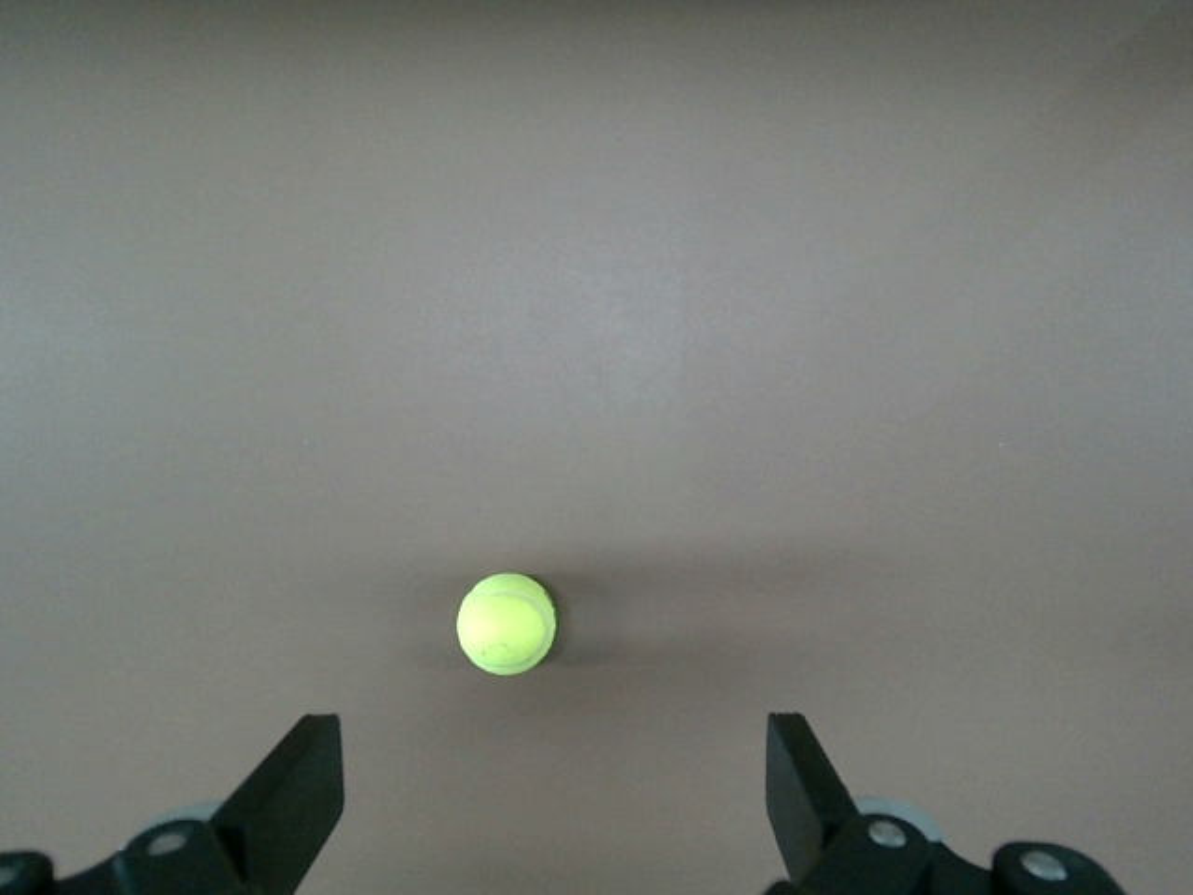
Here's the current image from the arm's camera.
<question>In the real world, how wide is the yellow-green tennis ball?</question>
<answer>62 mm</answer>
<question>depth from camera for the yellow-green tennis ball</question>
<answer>459 mm</answer>
